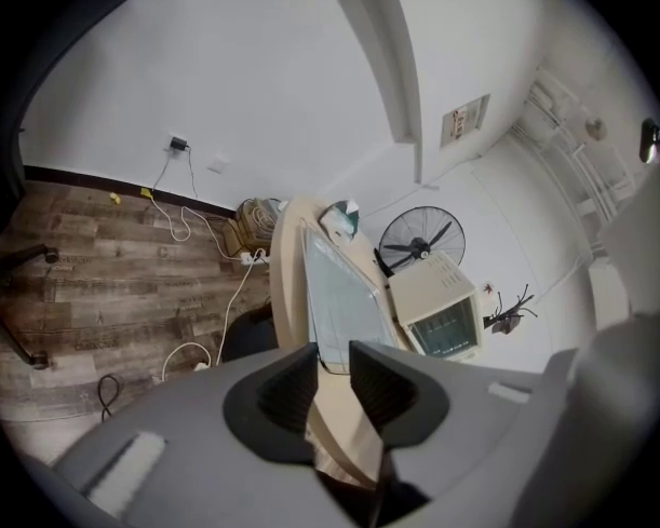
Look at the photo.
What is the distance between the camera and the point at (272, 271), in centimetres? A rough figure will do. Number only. 19
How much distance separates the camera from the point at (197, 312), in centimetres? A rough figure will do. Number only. 62
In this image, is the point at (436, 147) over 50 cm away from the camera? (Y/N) Y.
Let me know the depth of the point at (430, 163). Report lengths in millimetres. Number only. 1239
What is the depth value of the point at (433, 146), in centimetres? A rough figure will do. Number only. 103
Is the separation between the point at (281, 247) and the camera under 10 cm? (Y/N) N.
